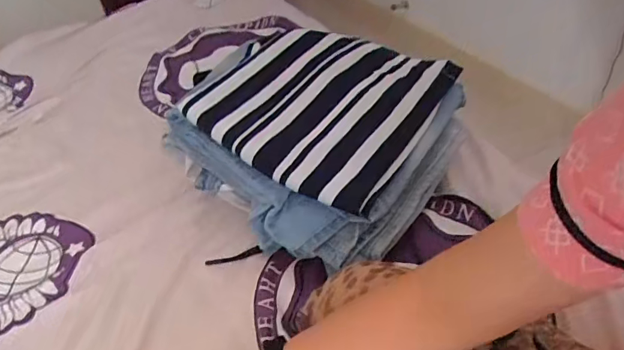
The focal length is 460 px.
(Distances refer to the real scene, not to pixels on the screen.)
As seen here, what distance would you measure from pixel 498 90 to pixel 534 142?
0.241 metres

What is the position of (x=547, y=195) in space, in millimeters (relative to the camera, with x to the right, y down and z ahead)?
(155, 13, 306)

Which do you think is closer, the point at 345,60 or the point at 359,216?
the point at 359,216

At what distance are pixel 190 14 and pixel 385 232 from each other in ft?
2.444

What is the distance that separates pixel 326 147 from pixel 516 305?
0.268 m

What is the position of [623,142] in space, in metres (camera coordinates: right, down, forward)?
(0.172, -0.018, 0.256)

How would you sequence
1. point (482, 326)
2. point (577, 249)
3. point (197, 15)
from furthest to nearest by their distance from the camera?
1. point (197, 15)
2. point (482, 326)
3. point (577, 249)

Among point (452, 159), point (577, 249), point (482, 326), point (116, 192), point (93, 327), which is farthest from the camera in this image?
point (116, 192)

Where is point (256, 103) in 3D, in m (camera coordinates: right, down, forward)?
(-0.071, -0.092, 0.592)

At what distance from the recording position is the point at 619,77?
1186mm

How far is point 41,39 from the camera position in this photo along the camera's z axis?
103.7cm

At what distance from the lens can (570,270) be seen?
0.974ft

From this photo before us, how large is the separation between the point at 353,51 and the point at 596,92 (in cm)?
88.5

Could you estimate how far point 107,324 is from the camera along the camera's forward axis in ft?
1.716

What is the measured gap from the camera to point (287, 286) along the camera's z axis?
56.1 centimetres

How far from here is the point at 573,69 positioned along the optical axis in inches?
44.50

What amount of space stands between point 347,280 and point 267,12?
71.9cm

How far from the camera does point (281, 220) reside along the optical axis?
0.544 m

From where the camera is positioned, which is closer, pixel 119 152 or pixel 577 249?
pixel 577 249

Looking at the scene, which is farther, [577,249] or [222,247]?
[222,247]

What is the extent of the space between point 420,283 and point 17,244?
0.542 m

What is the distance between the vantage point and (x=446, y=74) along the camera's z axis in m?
0.598

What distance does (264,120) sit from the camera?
574mm
